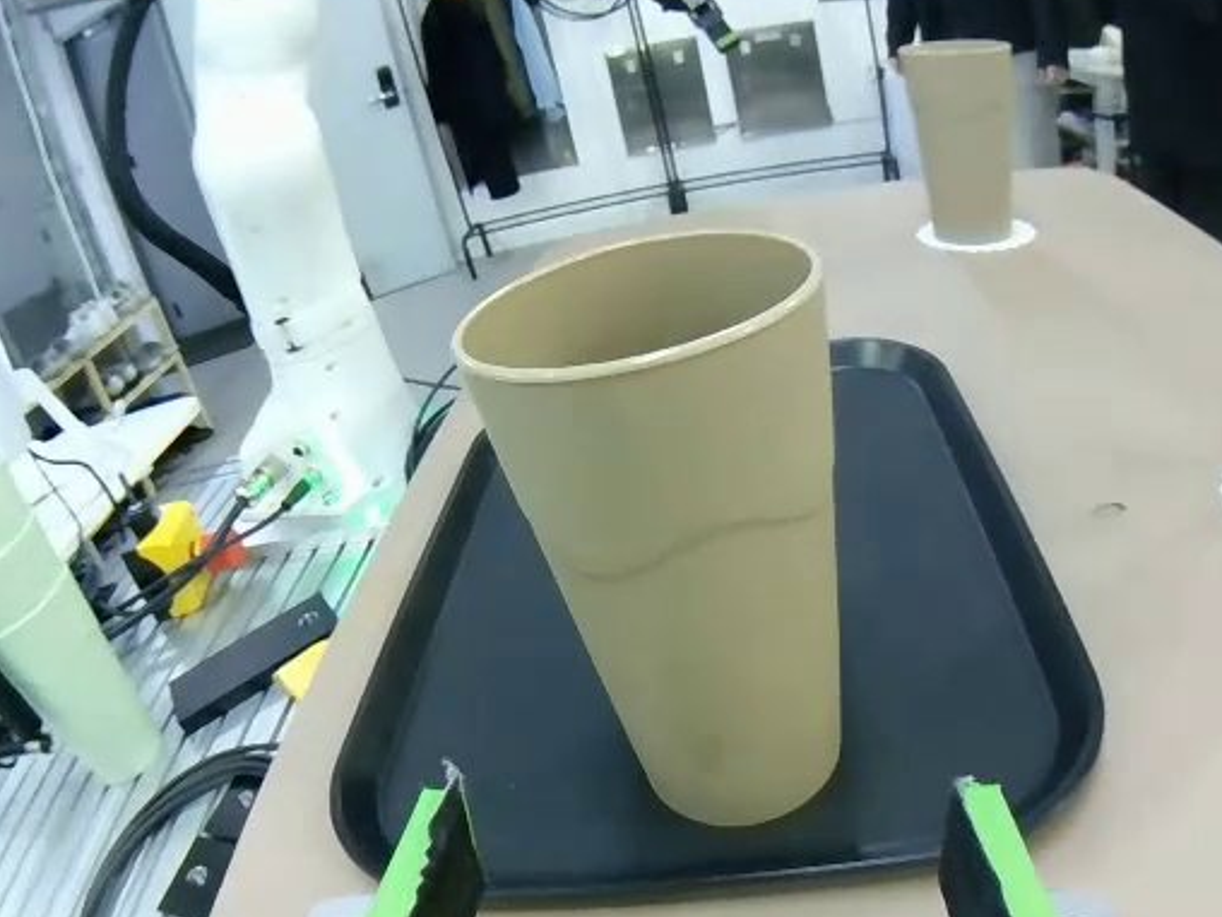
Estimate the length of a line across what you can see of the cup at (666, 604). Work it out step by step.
Actual size ≈ 16.8 cm
Edges: (631, 244), (688, 816)
Size in the image = √((688 − 631)² + (816 − 244)²) = 575 px
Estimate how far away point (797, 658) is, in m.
0.224
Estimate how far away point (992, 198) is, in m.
0.608
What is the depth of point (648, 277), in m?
0.231
